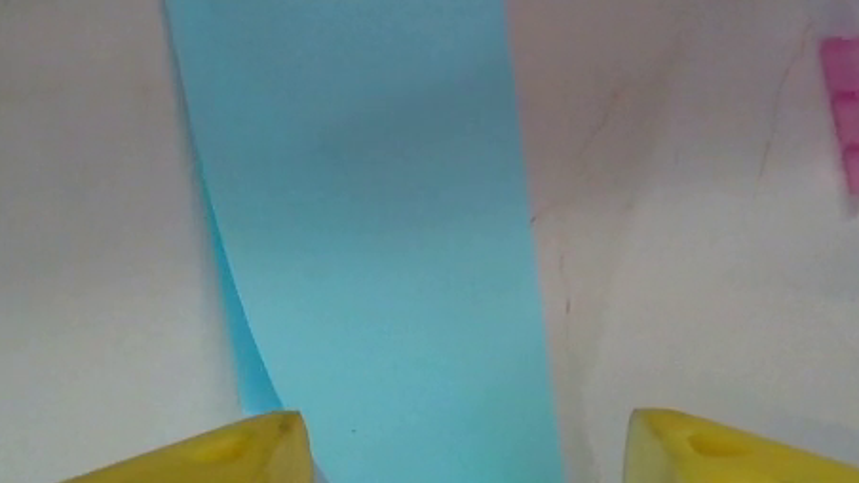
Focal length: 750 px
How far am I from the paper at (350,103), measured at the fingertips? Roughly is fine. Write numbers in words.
twelve centimetres
